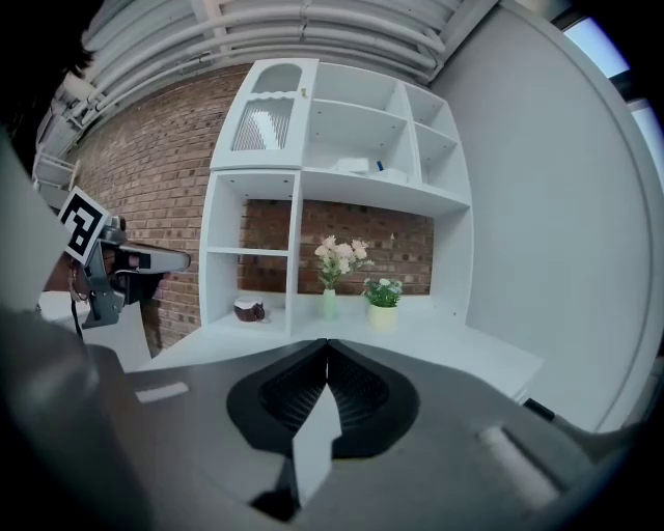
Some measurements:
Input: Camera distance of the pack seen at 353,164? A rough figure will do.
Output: It's 44 cm away.
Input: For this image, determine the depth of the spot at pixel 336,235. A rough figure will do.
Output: 76 cm from the camera.
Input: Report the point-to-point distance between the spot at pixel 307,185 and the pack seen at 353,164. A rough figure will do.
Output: They're about 18 cm apart.
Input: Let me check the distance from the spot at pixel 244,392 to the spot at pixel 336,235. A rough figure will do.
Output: Around 74 cm, point to point.
